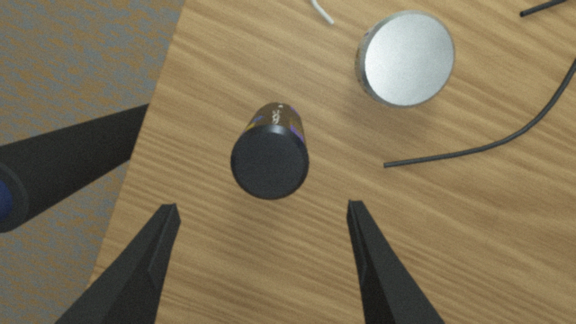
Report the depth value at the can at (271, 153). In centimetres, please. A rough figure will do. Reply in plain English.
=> Around 21cm.
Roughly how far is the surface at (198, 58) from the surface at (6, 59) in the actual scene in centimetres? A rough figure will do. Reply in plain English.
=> Roughly 100cm in a straight line.
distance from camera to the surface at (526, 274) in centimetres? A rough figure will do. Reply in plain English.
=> Depth: 39cm.
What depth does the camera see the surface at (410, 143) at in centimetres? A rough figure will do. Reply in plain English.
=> About 35cm from the camera.
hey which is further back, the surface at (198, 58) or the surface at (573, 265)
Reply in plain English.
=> Farther: the surface at (573, 265)
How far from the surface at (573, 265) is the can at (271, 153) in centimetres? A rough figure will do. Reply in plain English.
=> Approximately 41cm.
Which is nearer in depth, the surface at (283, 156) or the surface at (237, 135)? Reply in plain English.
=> The surface at (283, 156) is nearer the lens.
